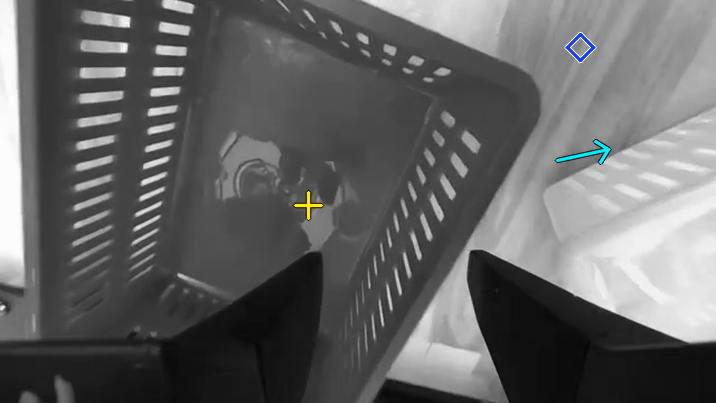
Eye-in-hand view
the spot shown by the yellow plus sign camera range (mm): 153
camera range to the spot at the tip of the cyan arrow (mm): 131
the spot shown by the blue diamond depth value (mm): 119
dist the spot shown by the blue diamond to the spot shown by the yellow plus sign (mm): 113
